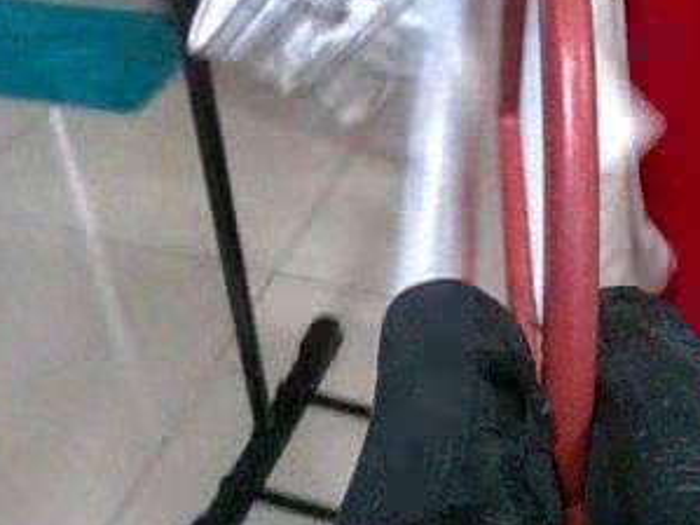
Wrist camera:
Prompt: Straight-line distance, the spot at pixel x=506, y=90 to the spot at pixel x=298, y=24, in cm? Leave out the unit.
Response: 34.6

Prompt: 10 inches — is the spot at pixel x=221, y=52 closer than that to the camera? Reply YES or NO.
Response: NO

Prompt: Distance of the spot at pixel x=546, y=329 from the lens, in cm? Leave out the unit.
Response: 7.6

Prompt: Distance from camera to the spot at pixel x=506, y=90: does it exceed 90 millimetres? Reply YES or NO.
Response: YES

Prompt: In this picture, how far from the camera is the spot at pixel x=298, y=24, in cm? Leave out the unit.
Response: 48.0

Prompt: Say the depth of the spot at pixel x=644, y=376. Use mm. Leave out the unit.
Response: 71

